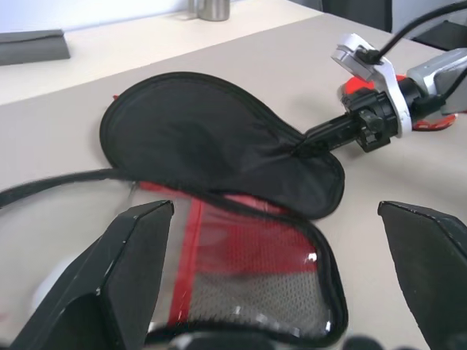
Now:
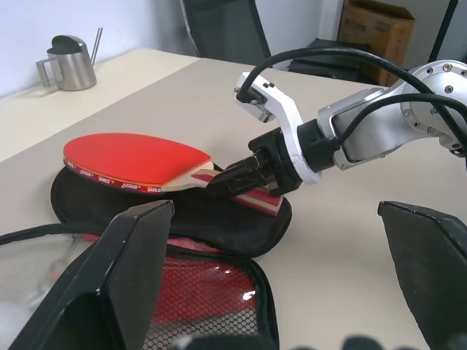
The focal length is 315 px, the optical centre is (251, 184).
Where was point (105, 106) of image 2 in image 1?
[234, 38]
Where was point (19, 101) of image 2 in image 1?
[166, 21]
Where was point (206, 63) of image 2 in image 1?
[330, 18]
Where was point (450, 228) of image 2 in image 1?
on the gripper
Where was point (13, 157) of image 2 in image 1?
[162, 62]
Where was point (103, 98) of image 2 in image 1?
[233, 31]
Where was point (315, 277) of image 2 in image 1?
hidden
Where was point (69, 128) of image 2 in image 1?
[204, 50]
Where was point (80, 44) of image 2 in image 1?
out of view
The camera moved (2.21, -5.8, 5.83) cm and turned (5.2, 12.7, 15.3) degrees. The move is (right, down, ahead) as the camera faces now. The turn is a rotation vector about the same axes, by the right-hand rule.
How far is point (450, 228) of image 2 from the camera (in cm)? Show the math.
In image 1: it moves with the camera, so can't triangulate
Depth by eye ≈ 7.2 cm
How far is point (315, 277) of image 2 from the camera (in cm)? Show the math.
In image 1: hidden, so can't triangulate
Depth by eye ≈ 27.7 cm
